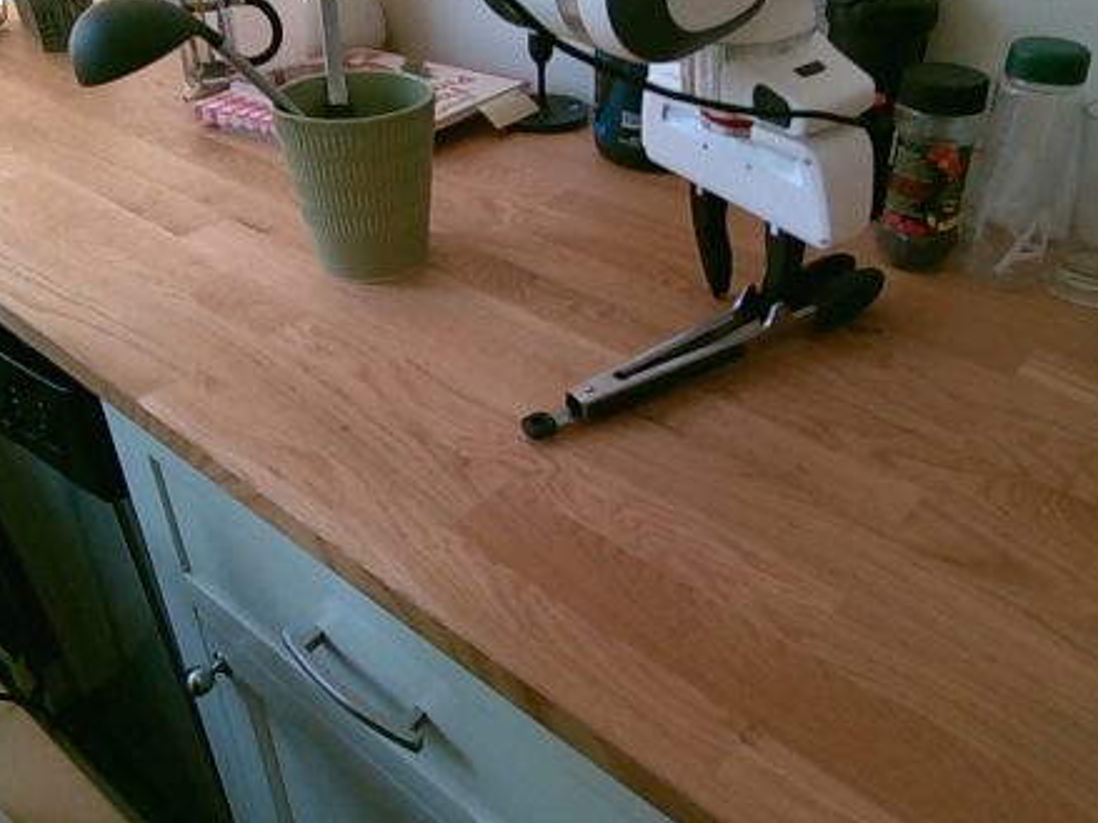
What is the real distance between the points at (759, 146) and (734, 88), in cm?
5.1
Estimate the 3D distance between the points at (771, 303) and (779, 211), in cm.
8.4
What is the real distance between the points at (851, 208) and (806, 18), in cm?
12.0
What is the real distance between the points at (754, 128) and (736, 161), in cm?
4.7
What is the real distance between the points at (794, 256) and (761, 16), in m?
0.173
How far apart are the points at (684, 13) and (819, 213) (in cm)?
16.1
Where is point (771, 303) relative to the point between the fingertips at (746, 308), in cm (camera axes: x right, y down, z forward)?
1.1, -0.3, -4.6
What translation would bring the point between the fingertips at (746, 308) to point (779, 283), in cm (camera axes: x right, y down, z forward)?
1.4, -1.7, -5.8
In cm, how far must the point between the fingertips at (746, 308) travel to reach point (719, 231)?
6.4
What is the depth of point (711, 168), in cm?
69.6
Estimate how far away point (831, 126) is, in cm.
59.2
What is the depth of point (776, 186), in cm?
64.4
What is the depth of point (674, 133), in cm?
71.8
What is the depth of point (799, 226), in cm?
64.0
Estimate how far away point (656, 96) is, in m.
0.718
